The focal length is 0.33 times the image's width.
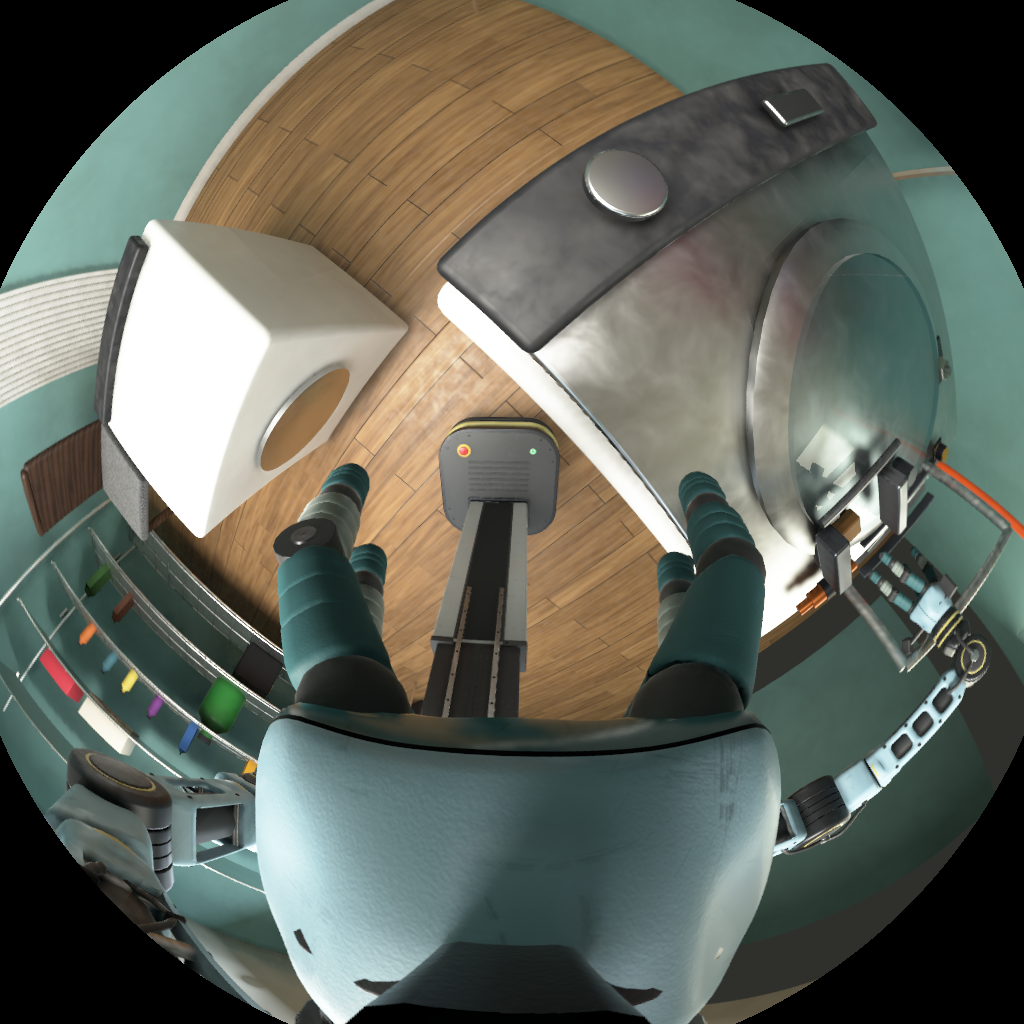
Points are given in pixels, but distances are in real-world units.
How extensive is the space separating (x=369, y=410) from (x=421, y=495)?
46.4cm

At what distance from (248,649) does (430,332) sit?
2361mm

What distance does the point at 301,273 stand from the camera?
26.97 inches

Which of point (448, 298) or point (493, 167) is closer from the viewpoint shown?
point (448, 298)

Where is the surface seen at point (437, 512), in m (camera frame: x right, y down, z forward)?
(-0.356, 0.002, 1.585)

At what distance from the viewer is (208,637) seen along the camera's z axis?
187.0 centimetres

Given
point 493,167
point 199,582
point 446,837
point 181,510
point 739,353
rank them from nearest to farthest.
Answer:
point 446,837
point 739,353
point 181,510
point 493,167
point 199,582

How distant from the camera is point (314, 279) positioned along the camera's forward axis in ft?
2.394

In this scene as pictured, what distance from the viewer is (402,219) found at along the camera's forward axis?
0.922 meters

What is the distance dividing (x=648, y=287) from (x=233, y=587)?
308.9cm

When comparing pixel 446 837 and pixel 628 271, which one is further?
pixel 628 271

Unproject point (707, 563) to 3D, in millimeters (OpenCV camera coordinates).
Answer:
(47, 12, 71)

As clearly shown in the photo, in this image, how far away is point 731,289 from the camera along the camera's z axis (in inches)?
9.98

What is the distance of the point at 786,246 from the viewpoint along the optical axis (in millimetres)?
209

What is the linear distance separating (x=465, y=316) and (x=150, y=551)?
3.004m

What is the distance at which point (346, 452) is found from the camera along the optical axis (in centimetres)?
144.2

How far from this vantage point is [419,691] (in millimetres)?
2472

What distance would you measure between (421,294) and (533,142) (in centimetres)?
81.4

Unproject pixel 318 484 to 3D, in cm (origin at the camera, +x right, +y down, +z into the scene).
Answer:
(-99.5, -14.1, 153.2)

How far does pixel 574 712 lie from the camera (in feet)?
8.386

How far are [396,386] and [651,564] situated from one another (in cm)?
153.1

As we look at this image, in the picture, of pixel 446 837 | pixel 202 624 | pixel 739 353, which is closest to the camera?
pixel 446 837

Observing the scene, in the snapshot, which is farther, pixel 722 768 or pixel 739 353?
pixel 739 353
